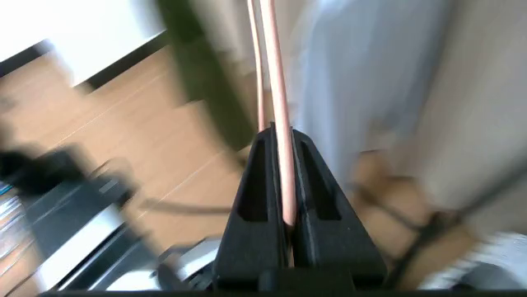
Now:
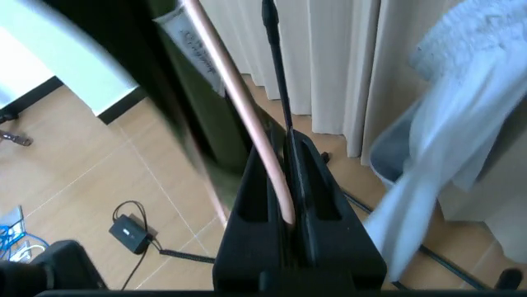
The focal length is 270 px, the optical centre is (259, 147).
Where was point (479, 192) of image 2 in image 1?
[412, 144]
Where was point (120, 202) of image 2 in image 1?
[106, 159]
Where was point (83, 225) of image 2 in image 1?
hidden
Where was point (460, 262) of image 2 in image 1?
[398, 208]
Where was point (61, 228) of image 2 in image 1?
hidden
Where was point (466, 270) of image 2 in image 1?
[402, 213]
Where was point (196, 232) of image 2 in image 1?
[177, 185]
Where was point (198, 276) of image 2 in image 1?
[177, 222]
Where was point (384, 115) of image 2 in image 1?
hidden
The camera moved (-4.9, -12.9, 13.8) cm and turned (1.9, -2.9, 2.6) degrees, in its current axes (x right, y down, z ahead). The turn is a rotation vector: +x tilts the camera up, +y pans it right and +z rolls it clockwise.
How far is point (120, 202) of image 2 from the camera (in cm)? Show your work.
Same point in image 1: (106, 159)
Lens distortion: small
Without the rotation = (106, 159) rotated by (-1.9, 2.9, -2.6) degrees = (124, 174)
Parallax in y = 174 − 202 = -28 px
Pixels from centre = 174 − 147 = 27 px
Depth = (focal length × move down − pixels from centre × move ahead) ÷ parallax = (270 × (-12.9) − 27 × 13.8) ÷ (-28) = (-3483 − 372.6) ÷ (-28) = -3855.6 ÷ (-28) = 137.7 cm
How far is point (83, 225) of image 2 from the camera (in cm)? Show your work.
Same point in image 1: hidden, so can't triangulate
Estimated depth ≈ 135.6 cm
